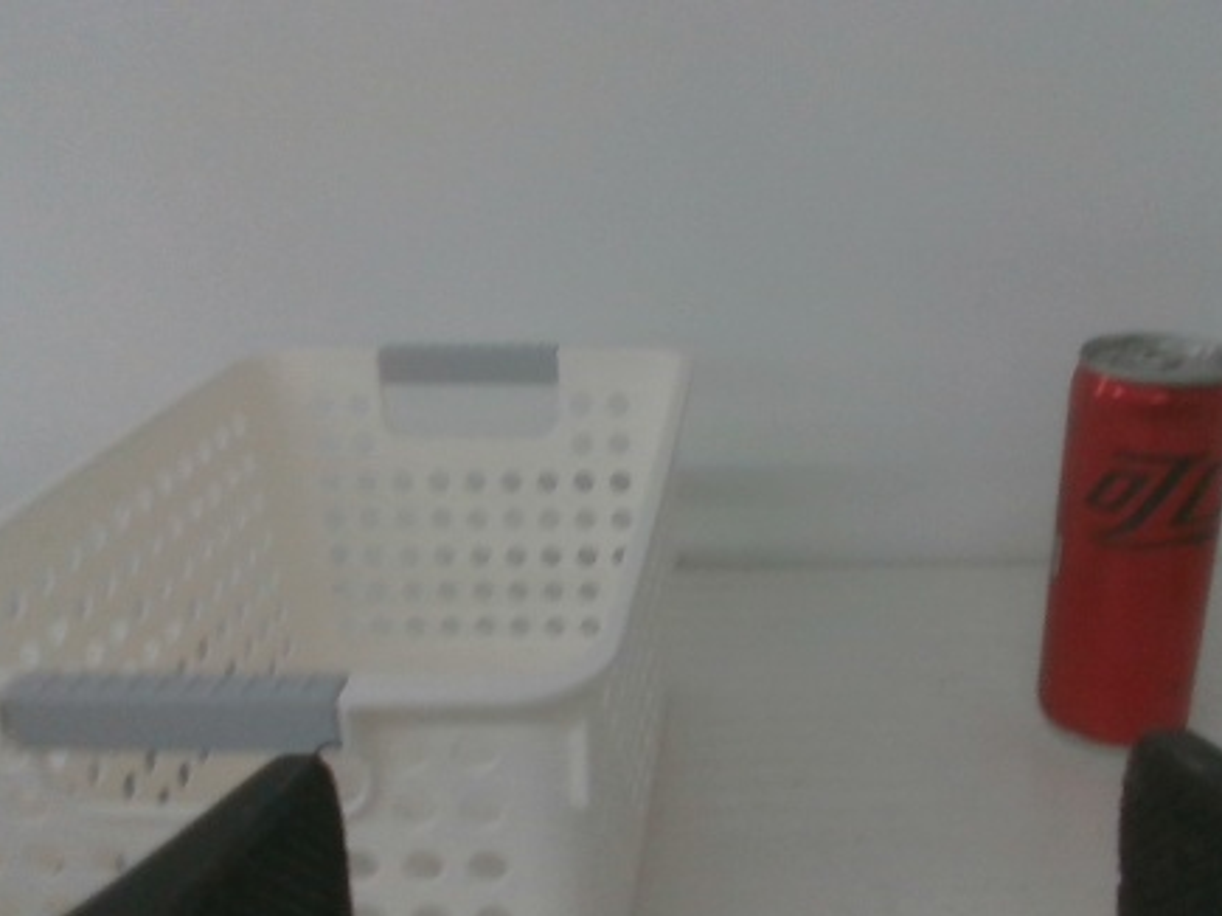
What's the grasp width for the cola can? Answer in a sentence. Edge to edge, the cola can spans 53 millimeters.
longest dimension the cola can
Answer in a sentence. The true length of the cola can, not its pixel size, is 153 millimeters.
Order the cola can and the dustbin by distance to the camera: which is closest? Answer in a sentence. Looking at the cola can and the dustbin, what sits nearer the lens is the cola can.
